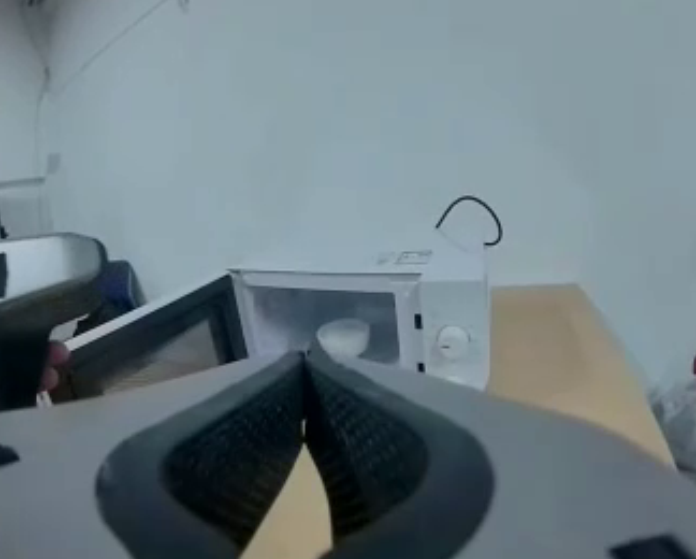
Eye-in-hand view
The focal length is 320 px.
Operator: What depth would a depth sensor at the camera report for pixel column 284, row 153? In m, please. Just the number.
Robot: 0.996
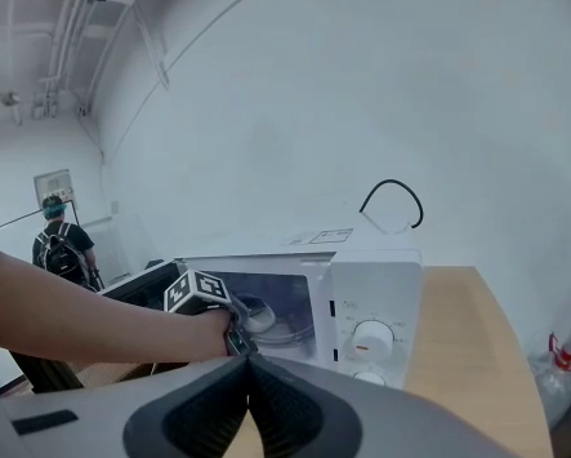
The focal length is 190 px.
Operator: What depth would a depth sensor at the camera report for pixel column 294, row 111? In m, please. Just the number.
Robot: 0.700
